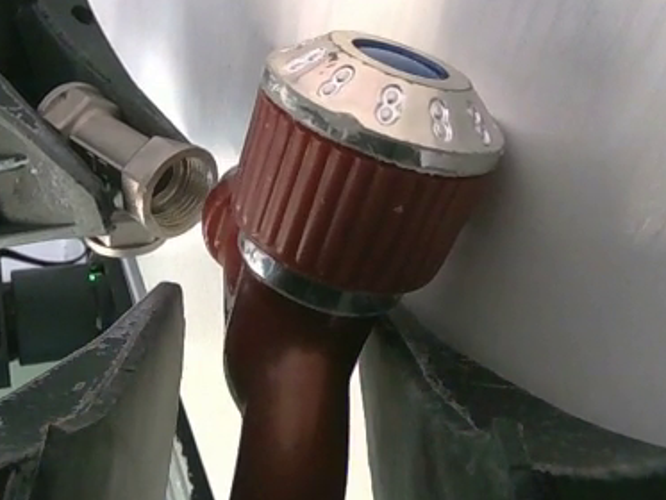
Prompt: Is pixel column 652, row 416 less than 180 mm from the camera? Write 1 for yes and 0 for no.
Response: 1

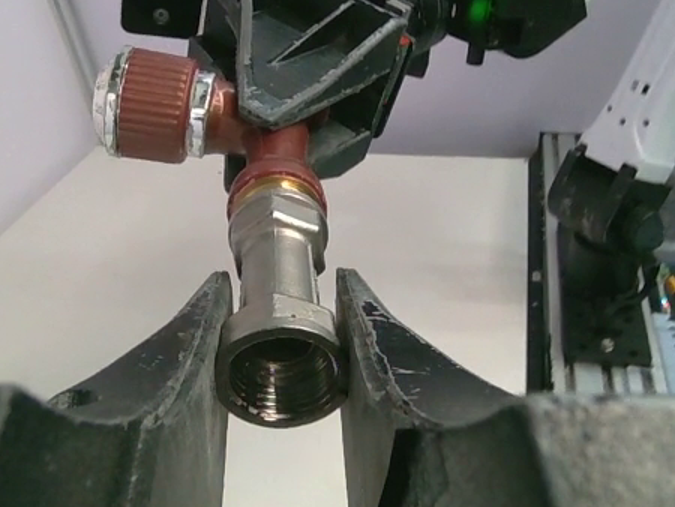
Prompt: Is pixel column 623, row 224 less than 320 mm from the camera? Write 1 for yes and 0 for no.
Response: 0

